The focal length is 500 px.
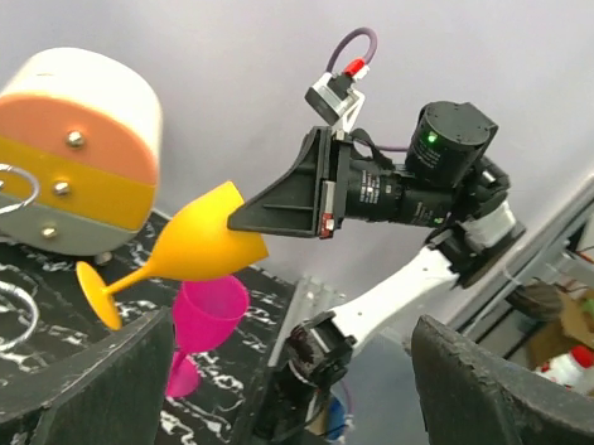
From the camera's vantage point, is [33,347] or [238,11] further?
[238,11]

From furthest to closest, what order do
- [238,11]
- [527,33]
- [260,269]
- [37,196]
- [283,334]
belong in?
[260,269], [283,334], [238,11], [527,33], [37,196]

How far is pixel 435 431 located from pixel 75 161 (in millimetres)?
602

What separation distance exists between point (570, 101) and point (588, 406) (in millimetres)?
776

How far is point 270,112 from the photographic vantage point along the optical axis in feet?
2.73

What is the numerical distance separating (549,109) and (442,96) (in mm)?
158

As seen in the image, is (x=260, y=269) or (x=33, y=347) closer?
(x=33, y=347)

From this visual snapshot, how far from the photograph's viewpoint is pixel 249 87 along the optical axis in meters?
0.82

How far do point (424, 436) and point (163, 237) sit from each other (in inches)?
22.80

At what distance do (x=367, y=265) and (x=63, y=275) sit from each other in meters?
0.53

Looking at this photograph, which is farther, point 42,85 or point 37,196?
point 37,196

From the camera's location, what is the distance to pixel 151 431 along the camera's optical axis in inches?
4.95

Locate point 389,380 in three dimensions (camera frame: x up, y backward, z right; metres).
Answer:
(-0.281, -0.862, 0.164)

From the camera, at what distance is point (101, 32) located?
829mm

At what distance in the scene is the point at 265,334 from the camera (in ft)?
2.64

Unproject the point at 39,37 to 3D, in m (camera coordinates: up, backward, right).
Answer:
(0.321, -0.868, -0.447)

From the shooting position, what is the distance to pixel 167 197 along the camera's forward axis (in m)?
0.96

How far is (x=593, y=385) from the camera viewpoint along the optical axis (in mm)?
2648

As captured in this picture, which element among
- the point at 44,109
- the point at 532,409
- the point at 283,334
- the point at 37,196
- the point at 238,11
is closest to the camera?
the point at 532,409

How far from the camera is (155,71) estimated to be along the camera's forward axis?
2.752 ft

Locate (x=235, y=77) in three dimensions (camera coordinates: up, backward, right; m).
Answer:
(0.234, -0.816, -0.100)

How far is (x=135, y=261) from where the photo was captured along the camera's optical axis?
78.8 cm

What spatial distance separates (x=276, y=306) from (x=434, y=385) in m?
0.76
